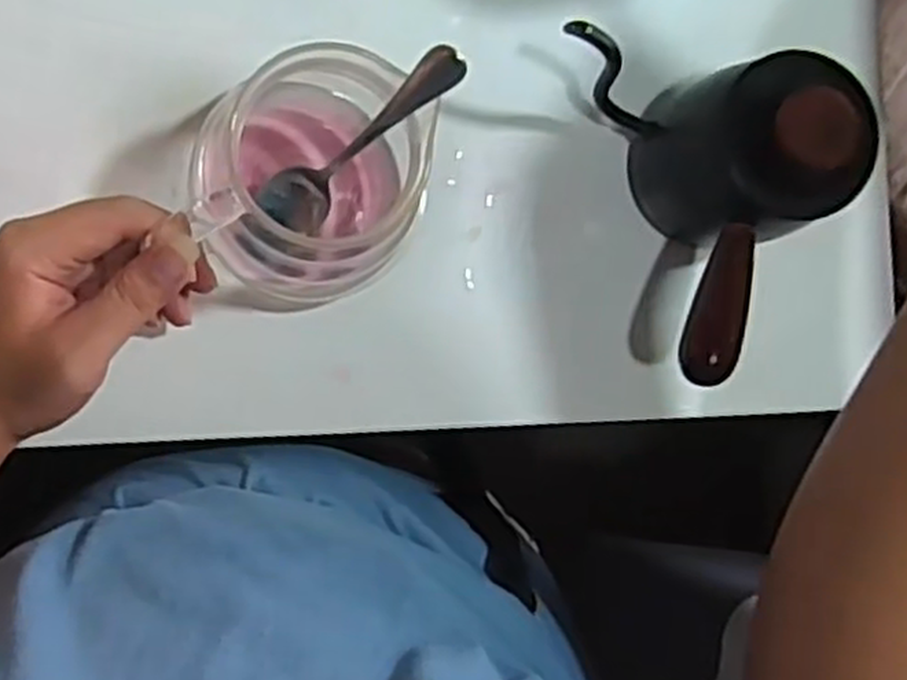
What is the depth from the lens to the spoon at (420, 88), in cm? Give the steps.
Opposite edges: (452, 47), (276, 222)
Real size parallel to the image plane ≈ 10.2 cm
Size in pixels = √((452 − 276)² + (222 − 47)²) = 248 px
Focal length ≈ 930 px
Distance = focal length × real size / size in pixels = 930 × 10.2 / 248 = 38.2 cm
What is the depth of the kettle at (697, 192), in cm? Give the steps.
Opposite edges: (582, 20), (708, 388)
Real size parallel to the image plane ≈ 17.3 cm
Size in pixels = √((708 − 582)² + (388 − 20)²) = 389 px
Distance = focal length × real size / size in pixels = 930 × 17.3 / 389 = 41.4 cm
